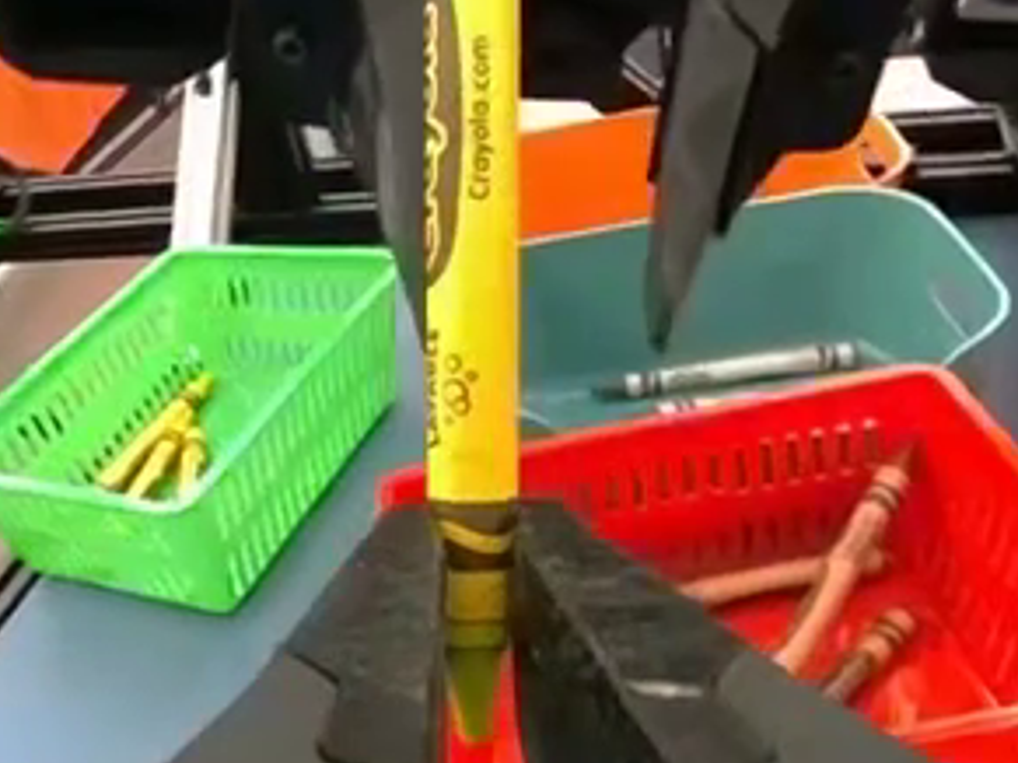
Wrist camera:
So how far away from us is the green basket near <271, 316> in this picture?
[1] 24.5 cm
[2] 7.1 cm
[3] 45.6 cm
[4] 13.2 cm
[3] 45.6 cm

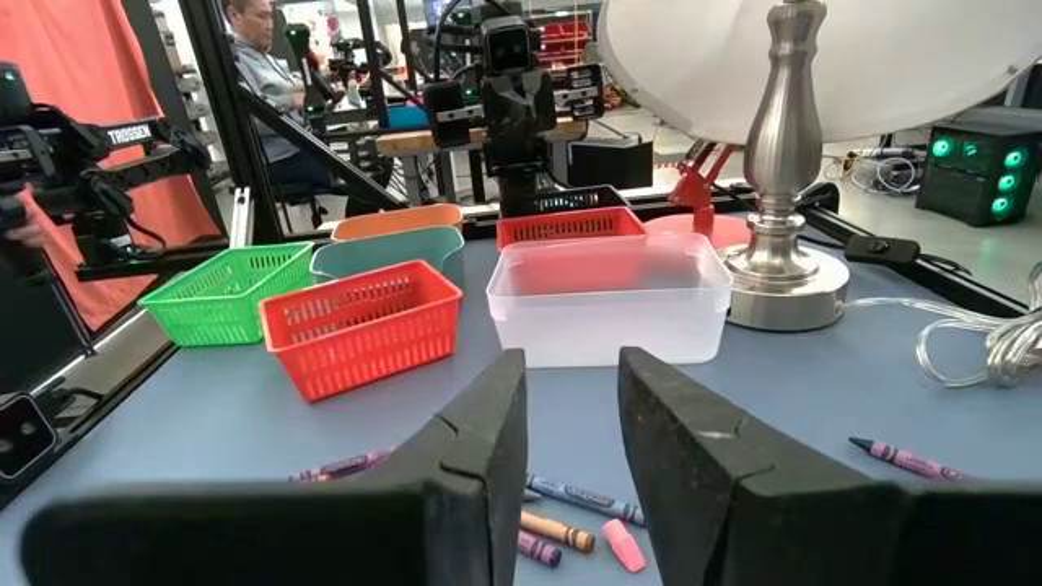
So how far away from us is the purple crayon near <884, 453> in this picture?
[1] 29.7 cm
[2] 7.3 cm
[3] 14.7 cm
[1] 29.7 cm

